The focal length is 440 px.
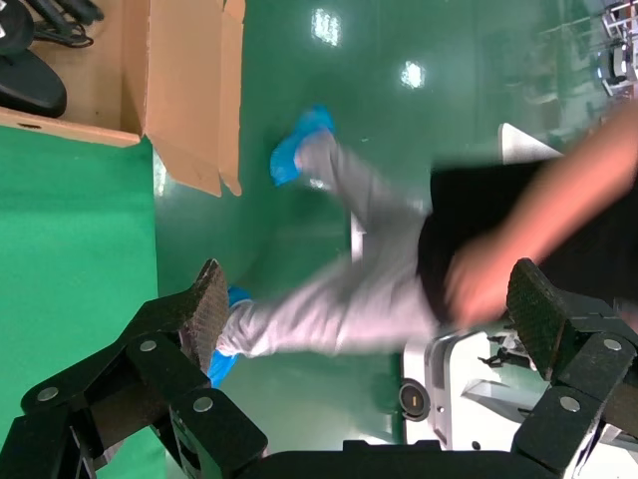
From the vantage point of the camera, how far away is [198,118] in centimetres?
54.6

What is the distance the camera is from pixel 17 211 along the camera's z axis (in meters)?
0.401

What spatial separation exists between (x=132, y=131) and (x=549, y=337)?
17.57 inches

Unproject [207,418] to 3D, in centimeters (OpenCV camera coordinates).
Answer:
(-2.0, 3.2, 7.9)

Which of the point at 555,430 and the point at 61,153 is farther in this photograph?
the point at 61,153

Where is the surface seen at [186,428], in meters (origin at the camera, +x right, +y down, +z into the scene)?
(-0.023, 0.033, 0.077)

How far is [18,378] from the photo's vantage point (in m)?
0.401

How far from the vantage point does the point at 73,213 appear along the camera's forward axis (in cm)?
43.6

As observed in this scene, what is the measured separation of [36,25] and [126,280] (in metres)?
0.256

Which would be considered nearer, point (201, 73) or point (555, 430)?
point (555, 430)

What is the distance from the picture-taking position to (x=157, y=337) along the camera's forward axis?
0.103 metres

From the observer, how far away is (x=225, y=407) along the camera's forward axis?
81 millimetres

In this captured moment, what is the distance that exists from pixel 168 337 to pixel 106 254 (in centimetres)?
39.7

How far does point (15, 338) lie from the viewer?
40.0cm

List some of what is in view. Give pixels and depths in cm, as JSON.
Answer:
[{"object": "box", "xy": [182, 90], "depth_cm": 50.7}, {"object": "mouse", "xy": [1, 75], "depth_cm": 37.7}]

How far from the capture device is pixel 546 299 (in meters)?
0.118

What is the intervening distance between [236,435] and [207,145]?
0.535m

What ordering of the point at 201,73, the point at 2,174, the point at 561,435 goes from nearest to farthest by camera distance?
the point at 561,435 → the point at 2,174 → the point at 201,73
